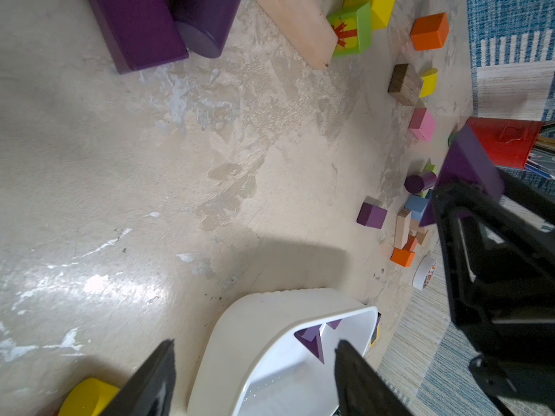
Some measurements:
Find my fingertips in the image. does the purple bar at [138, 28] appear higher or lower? Higher.
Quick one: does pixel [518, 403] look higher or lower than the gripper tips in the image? Lower.
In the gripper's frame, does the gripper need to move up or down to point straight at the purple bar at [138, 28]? Up.
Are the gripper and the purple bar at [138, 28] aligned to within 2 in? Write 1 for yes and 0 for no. 0
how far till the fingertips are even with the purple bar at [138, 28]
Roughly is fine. 0.07 m forward.
